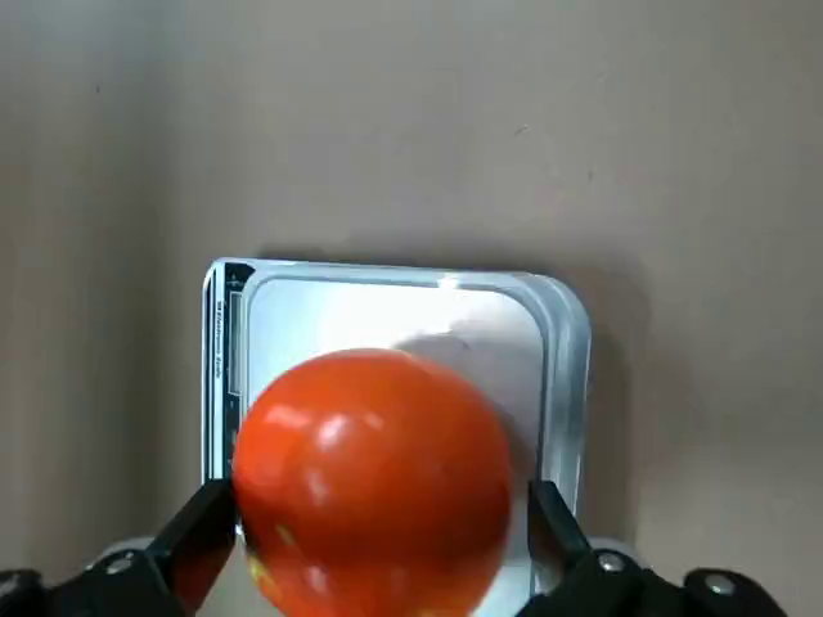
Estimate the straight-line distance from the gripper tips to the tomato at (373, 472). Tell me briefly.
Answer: I estimate 1.4 inches.
